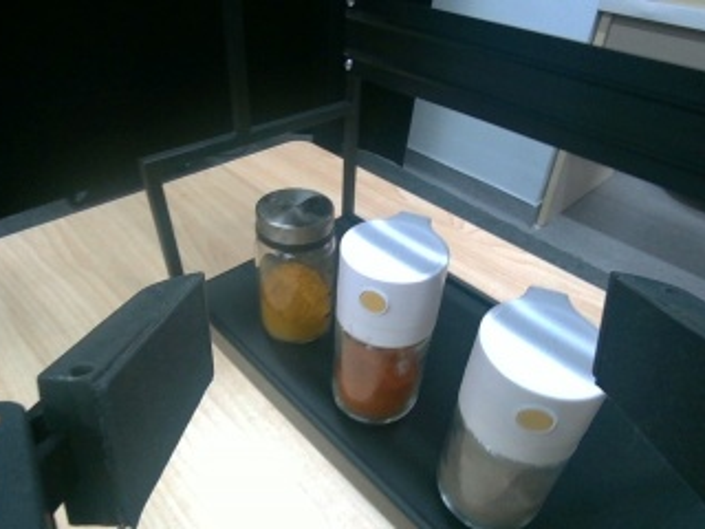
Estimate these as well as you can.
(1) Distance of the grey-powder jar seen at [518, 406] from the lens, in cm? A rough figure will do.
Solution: 19 centimeters.
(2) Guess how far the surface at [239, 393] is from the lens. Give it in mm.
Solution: 343 millimeters.
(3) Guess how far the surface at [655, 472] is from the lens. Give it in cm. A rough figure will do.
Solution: 30 centimeters.
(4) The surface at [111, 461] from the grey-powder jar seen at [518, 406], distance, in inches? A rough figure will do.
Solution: 7 inches.
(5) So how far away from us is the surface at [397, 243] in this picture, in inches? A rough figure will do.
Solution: 10 inches.
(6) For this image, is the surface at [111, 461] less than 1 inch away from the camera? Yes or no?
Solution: No.
